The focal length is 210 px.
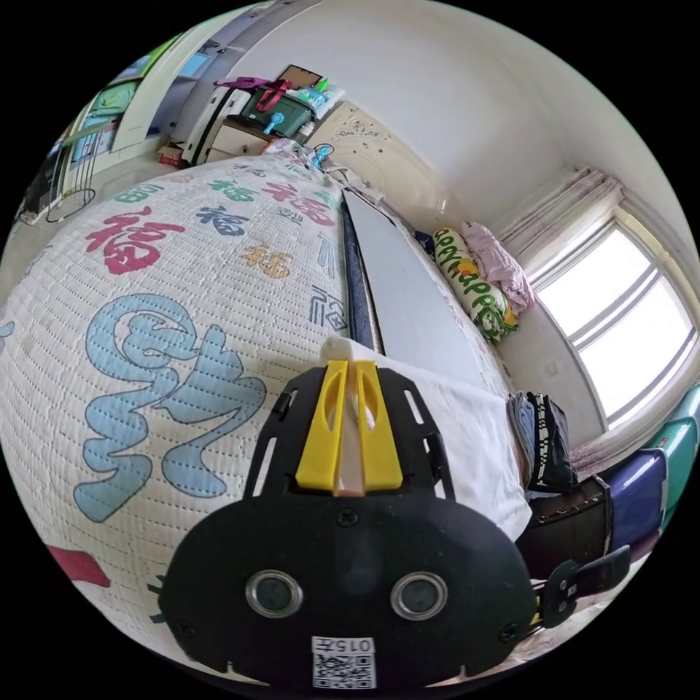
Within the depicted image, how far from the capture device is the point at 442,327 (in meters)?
0.641

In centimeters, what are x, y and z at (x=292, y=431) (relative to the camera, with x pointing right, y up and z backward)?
(-2.4, -3.0, -7.7)

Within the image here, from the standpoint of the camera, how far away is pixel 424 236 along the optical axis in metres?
2.074

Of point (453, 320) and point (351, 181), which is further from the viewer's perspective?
point (351, 181)

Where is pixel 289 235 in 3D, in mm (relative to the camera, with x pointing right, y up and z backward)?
(-135, 261, -385)

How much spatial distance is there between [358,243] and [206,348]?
1.778 ft

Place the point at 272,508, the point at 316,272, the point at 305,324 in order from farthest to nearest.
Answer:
the point at 316,272 → the point at 305,324 → the point at 272,508

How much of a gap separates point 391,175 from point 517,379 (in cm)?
257.9

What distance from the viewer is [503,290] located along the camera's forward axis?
146.2cm

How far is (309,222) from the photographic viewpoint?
0.495 metres

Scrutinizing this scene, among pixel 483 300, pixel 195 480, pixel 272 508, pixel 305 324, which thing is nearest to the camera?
pixel 272 508

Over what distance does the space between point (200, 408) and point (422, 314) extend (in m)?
0.567

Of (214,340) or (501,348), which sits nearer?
(214,340)

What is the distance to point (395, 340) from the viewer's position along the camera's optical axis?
0.390 meters

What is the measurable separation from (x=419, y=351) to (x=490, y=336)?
181.5 cm

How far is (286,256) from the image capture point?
0.339m

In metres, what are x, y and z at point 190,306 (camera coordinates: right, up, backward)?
(-0.186, 0.058, -0.188)

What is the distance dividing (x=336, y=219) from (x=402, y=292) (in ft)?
1.280

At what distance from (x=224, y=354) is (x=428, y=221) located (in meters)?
2.885

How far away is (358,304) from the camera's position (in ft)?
1.229

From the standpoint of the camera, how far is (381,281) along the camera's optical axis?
0.505m

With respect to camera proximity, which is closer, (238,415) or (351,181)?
(238,415)

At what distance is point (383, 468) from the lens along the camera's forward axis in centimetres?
6.4
